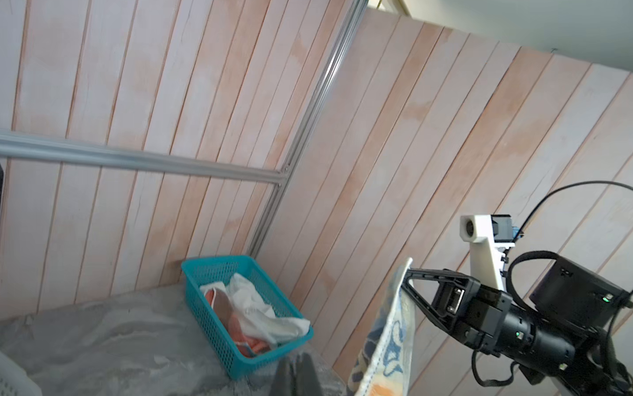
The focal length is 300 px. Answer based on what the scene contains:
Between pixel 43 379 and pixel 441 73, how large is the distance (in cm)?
108.3

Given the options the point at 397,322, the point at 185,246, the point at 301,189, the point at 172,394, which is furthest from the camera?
the point at 301,189

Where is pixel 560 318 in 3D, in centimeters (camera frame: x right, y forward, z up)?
(26.5, 34.3, -12.3)

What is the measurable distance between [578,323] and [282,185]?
0.830 meters

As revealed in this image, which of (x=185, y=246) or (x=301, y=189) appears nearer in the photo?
(x=185, y=246)

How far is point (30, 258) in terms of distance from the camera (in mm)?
556

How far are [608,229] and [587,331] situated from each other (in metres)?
0.457

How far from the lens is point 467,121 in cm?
78.3

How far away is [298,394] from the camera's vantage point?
75 millimetres

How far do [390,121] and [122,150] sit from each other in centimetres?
69.0

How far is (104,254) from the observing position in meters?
0.675

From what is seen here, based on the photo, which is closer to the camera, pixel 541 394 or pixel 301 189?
pixel 541 394

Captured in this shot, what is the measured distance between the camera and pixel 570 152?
0.690m

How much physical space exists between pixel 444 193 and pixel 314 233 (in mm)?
417

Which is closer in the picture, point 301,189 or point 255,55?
point 255,55

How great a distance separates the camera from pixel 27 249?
0.546m

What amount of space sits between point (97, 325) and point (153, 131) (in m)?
0.435

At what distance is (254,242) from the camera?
3.632 feet

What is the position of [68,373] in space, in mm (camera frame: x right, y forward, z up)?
(-482, 535, -317)

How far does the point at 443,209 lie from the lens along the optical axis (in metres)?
0.808

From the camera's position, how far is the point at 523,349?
13.64 inches

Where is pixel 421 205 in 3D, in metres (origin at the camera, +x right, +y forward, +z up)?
(0.284, 0.834, -0.019)

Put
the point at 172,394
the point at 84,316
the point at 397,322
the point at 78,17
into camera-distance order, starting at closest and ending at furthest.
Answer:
the point at 397,322 → the point at 78,17 → the point at 172,394 → the point at 84,316
